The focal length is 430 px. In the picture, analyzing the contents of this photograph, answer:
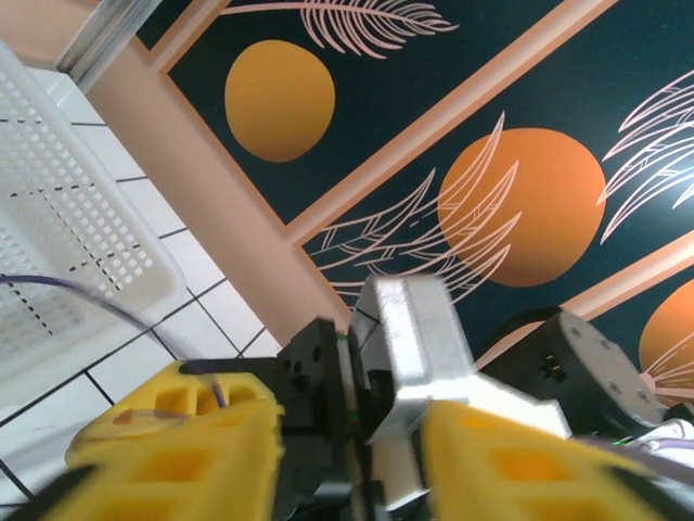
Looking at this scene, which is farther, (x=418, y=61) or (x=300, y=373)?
(x=418, y=61)

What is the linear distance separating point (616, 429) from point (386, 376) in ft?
0.358

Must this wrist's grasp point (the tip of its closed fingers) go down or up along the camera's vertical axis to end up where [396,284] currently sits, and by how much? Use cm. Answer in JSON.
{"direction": "up", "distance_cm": 2.8}

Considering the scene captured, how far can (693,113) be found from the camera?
540 mm

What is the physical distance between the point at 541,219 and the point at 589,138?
123mm

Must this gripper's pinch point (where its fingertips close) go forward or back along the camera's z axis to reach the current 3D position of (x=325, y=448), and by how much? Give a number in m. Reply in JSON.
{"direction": "forward", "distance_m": 0.056}

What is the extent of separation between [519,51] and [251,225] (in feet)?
1.545

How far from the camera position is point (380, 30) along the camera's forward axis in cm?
59.7

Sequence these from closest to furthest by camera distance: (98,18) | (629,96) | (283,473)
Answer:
(283,473)
(629,96)
(98,18)

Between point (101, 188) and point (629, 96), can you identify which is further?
point (629, 96)

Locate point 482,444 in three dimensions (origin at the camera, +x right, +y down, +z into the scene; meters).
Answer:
(0.023, 0.030, 0.071)

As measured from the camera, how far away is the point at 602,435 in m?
0.167

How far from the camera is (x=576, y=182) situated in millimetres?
594

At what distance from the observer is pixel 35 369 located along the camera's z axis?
376 millimetres

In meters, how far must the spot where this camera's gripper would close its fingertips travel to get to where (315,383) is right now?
0.073

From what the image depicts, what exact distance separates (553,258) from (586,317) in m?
0.105

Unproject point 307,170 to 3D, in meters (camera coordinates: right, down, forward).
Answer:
(-0.059, -0.144, 0.674)

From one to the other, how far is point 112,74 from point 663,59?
0.800 metres

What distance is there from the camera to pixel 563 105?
1.876 ft

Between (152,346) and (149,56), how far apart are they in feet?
1.552

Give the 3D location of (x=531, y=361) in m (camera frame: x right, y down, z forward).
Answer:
(0.080, 0.042, 0.182)

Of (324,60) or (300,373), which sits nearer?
(300,373)

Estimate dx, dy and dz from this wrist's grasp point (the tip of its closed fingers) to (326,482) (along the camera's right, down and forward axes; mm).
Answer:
(-7, 39, 48)

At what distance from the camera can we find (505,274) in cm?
65.0

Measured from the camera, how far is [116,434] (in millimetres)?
132

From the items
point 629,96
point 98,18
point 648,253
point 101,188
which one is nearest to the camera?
point 101,188

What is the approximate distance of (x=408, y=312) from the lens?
4.79 inches
